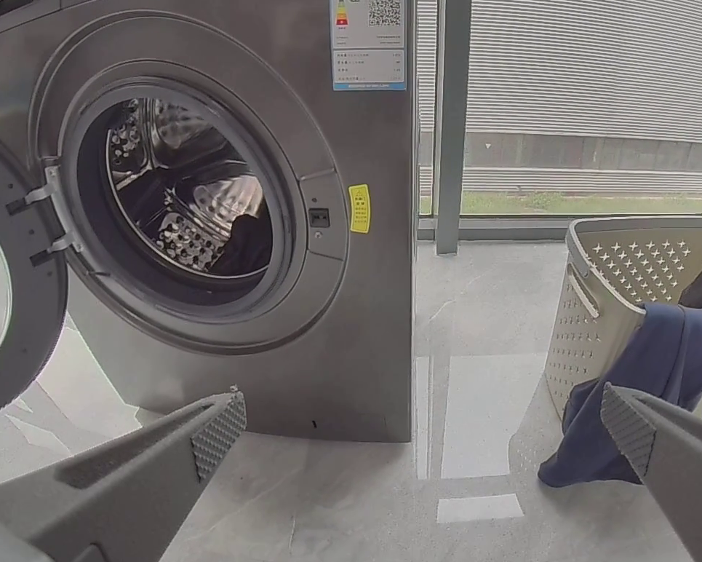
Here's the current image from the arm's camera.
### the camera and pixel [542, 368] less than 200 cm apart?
yes

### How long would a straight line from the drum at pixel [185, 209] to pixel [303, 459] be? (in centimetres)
49.6 cm

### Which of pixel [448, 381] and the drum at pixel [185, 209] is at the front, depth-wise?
the drum at pixel [185, 209]

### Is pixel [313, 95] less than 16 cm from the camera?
no

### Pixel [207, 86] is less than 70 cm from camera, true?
yes

